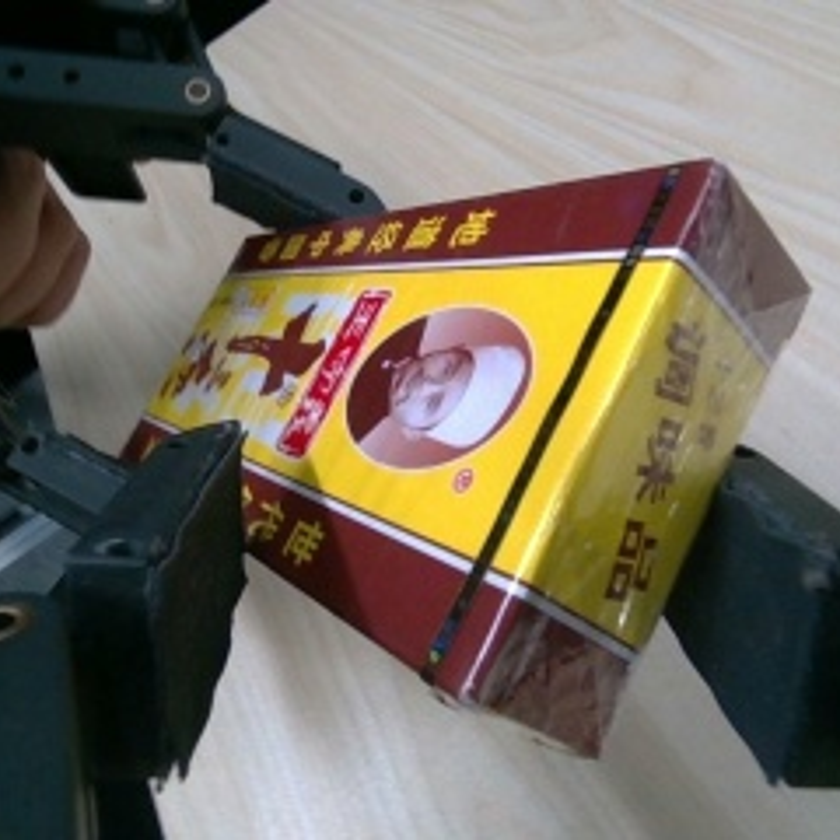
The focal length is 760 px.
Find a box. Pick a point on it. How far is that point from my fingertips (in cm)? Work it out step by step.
Where the fingertips would meet: pixel (432, 478), depth ~ 11.2 cm
Box: pixel (484, 358), depth ~ 8.0 cm
Forward = object depth - fingertip depth = 8.0 - 11.2 = -3.2 cm
Right of the fingertips ~ 0.3 cm
Down from the fingertips ~ -1.5 cm
Distance = sqrt(forward**2 + right**2 + down**2) = sqrt((-3.2)**2 + 0.3**2 + (-1.5)**2) = 3.5 cm
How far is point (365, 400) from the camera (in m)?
0.092
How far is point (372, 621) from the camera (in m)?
0.076
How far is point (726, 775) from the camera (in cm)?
14.2
